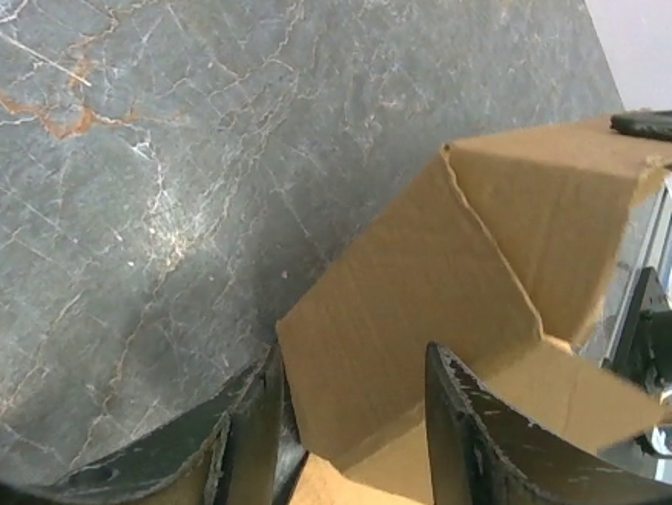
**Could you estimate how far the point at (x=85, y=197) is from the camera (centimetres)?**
18.1 cm

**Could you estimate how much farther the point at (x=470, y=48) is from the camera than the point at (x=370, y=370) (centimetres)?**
22.9 cm

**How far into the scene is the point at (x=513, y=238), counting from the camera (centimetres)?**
14.5 cm

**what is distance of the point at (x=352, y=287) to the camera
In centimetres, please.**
18.4 cm

